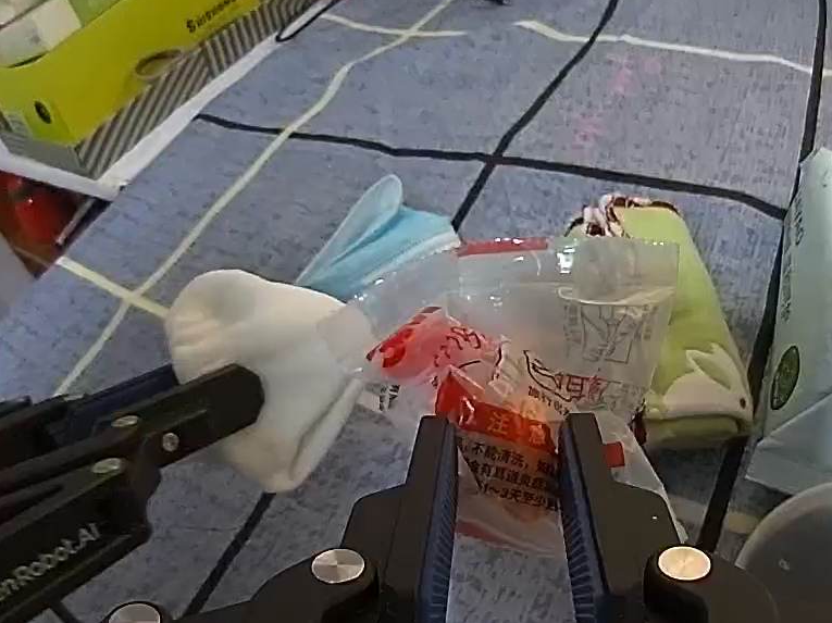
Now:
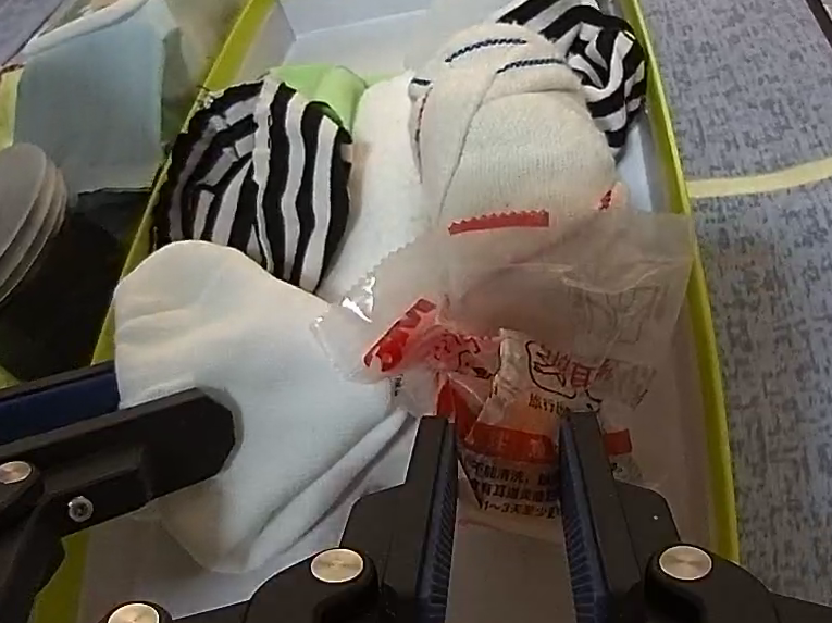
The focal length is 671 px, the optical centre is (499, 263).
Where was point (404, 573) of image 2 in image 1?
on the gripper
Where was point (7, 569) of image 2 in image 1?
on the gripper
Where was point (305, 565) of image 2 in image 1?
on the gripper
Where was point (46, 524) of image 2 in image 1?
on the gripper
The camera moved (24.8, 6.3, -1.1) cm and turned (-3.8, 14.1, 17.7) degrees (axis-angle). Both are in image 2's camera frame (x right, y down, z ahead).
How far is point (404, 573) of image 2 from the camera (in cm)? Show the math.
Same point in image 1: it moves with the camera, so can't triangulate
Depth ≈ 7.8 cm
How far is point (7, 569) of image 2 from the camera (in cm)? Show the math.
Same point in image 1: it moves with the camera, so can't triangulate
Depth ≈ 6.8 cm
